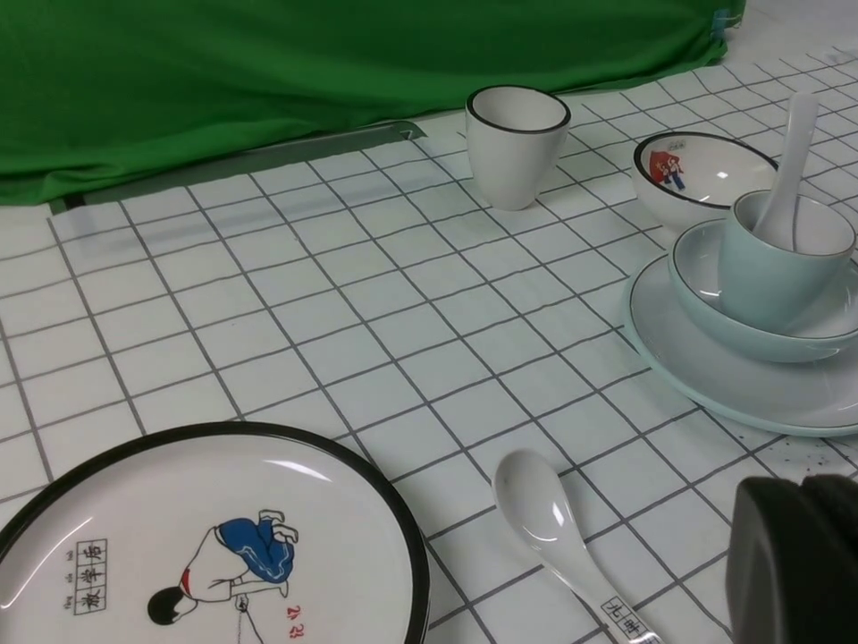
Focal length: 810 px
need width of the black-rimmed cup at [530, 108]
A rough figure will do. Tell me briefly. Close to 7 centimetres.
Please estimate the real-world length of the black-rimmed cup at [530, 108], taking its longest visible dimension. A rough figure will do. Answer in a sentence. I'd say 10 centimetres.
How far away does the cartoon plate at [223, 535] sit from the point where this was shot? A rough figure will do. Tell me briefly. About 38 centimetres from the camera.
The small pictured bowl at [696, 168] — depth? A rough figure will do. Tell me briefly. Roughly 65 centimetres.
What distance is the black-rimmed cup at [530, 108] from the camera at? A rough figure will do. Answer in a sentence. I'd estimate 63 centimetres.
